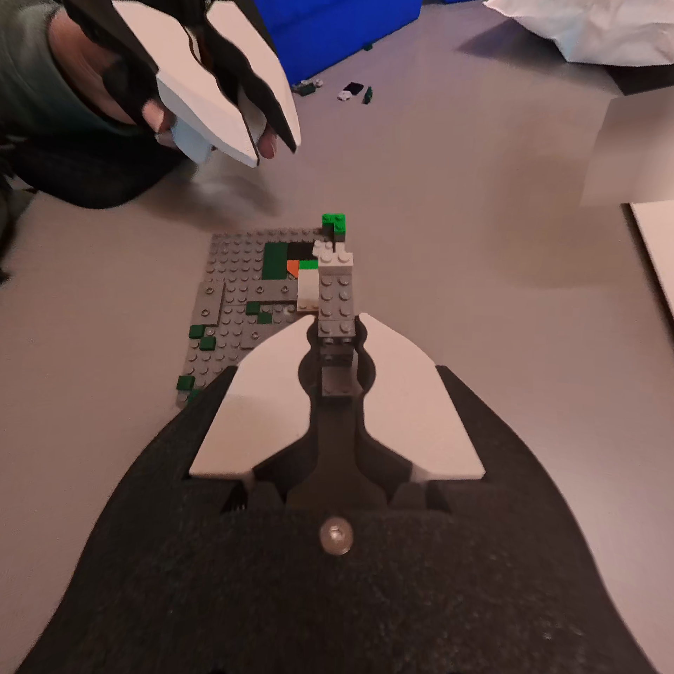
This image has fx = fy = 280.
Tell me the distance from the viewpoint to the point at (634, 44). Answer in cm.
Somewhere near 24.4 cm.
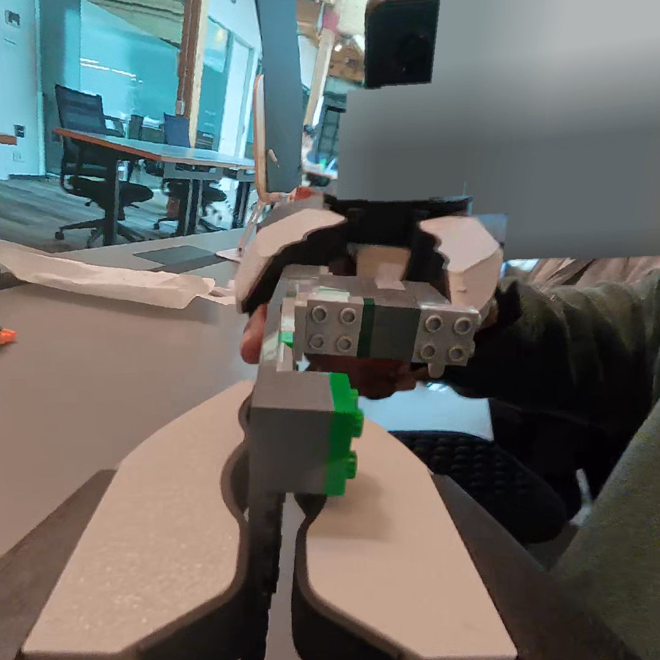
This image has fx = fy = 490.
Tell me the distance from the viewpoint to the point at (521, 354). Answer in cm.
Somewhere near 37.0 cm.
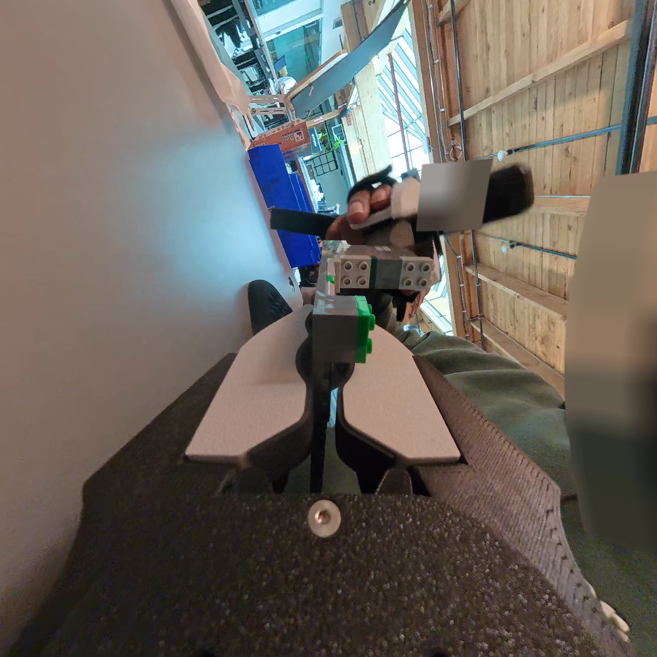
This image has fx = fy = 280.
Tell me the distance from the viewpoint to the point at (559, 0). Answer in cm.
Somewhere near 253.7 cm.
